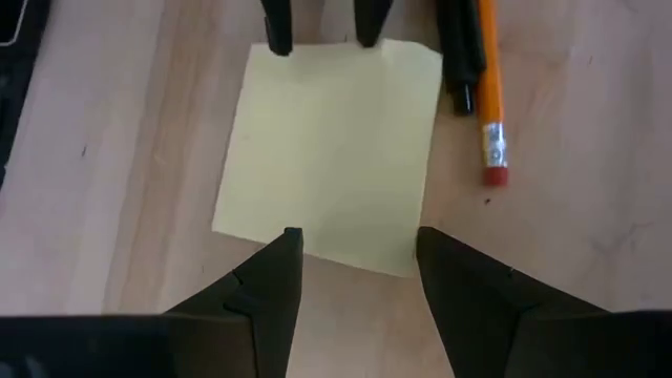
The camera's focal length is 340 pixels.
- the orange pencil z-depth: 0.11 metres
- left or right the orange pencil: right
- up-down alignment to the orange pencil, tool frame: 0.05 metres up
